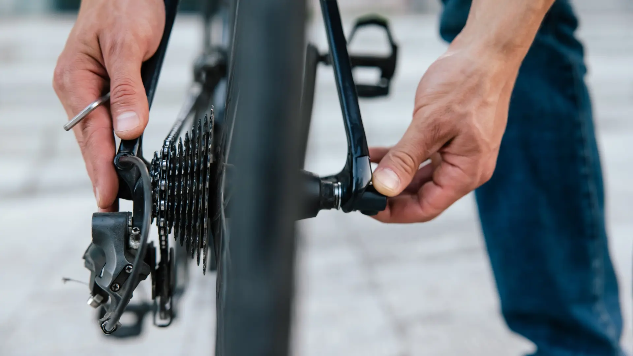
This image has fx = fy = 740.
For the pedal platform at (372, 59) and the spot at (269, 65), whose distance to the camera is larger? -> Checking the pedal platform at (372, 59) against the spot at (269, 65), the farther from the camera turns out to be the pedal platform at (372, 59).
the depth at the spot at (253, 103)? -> The estimated depth of the spot at (253, 103) from the camera is 16.4 in.
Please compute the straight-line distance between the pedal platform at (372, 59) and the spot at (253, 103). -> The real-world distance between the pedal platform at (372, 59) and the spot at (253, 103) is approximately 14.6 in.
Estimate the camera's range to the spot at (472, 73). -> Seen from the camera, the spot at (472, 73) lies at a depth of 23.1 in.
